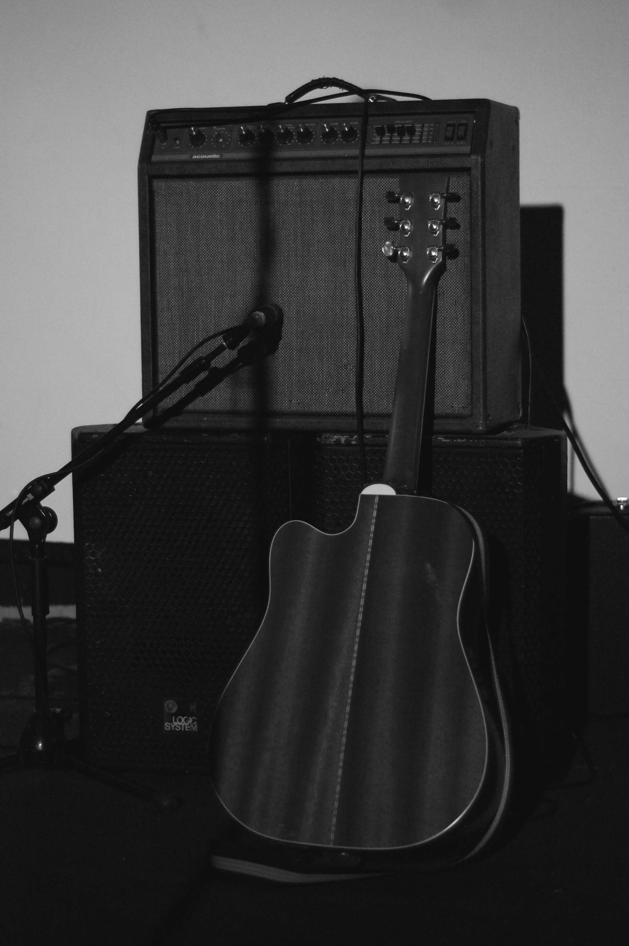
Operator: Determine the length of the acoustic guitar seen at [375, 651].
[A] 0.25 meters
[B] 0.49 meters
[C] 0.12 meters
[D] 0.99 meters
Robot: D
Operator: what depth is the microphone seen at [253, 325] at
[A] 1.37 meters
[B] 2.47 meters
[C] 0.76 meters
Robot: B
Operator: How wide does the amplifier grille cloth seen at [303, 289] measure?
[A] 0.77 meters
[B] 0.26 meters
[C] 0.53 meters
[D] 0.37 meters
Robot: C
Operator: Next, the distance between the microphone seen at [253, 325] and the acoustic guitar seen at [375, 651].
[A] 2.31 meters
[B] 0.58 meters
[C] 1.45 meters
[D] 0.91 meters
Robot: B
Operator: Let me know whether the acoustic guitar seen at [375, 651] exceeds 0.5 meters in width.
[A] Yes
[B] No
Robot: B
